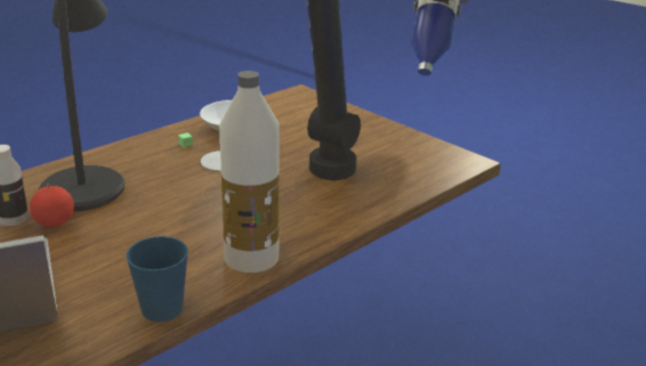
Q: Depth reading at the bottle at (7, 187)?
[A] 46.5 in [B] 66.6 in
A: [A] 46.5 in
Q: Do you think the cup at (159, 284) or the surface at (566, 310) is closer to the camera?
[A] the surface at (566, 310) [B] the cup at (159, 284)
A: [B] the cup at (159, 284)
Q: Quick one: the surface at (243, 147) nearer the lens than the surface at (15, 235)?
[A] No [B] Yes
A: [B] Yes
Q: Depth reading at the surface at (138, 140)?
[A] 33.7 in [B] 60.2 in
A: [B] 60.2 in
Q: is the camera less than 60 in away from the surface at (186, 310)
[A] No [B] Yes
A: [B] Yes
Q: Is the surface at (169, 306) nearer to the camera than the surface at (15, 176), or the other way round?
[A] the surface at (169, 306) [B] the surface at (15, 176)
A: [A] the surface at (169, 306)
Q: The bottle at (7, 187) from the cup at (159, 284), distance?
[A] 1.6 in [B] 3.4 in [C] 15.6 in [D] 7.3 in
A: [C] 15.6 in
